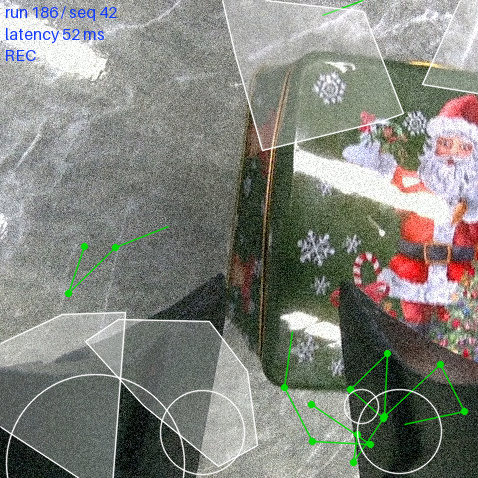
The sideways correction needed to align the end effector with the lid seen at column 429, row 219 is 70 mm right.
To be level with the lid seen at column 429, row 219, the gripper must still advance 50 mm.
